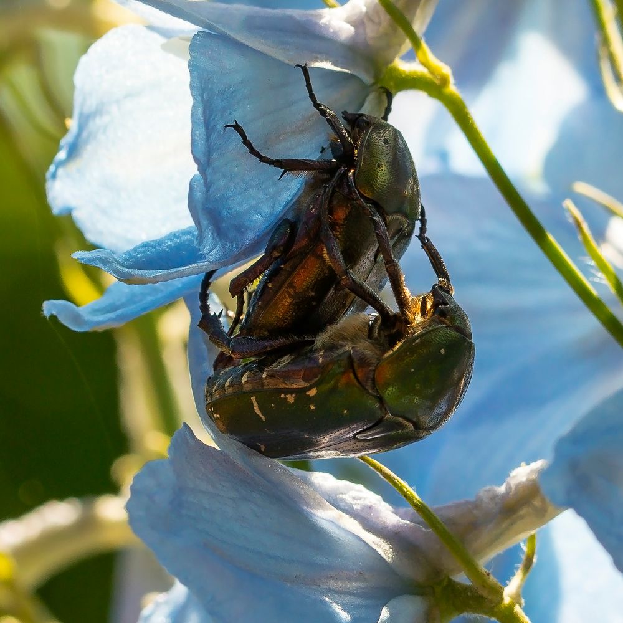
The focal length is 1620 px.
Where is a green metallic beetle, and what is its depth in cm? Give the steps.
Location: (327, 240)
Endpoints: (230, 364), (389, 95)
Size in pixels = √((389 − 230)² + (364 − 95)²) = 312 px
Real size ≈ 2.0 cm
Distance = focal length × real size ÷ size in pixels = 1620 × 2.0 ÷ 312 = 10.4 cm
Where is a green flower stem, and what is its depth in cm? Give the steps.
Location: (443, 534)
Endpoints: (364, 456), (500, 598)
Size in pixels = √((500 − 364)² + (598 − 456)²) = 197 px
Real size ≈ 1.2 cm
Distance = focal length × real size ÷ size in pixels = 1620 × 1.2 ÷ 197 = 9.9 cm
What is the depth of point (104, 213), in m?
0.11
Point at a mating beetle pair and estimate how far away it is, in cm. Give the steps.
Location: (315, 329)
Endpoints: (318, 456), (371, 117)
Size in pixels = √((371 − 318)² + (456 − 117)²) = 343 px
Real size ≈ 2.2 cm
Distance = focal length × real size ÷ size in pixels = 1620 × 2.2 ÷ 343 = 10.4 cm
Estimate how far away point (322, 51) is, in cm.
10.6
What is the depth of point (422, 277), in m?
0.14
